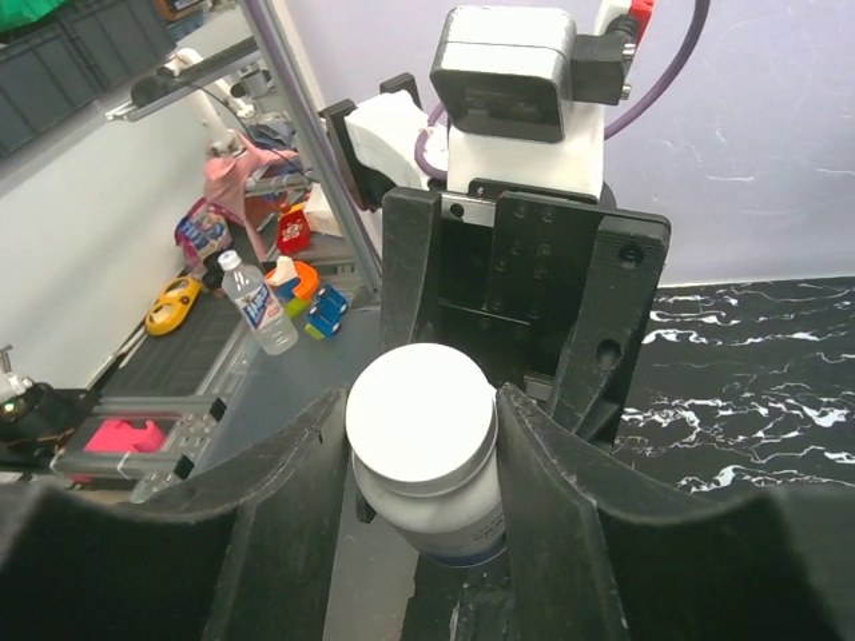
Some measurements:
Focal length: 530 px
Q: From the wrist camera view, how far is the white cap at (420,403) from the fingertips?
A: 13 millimetres
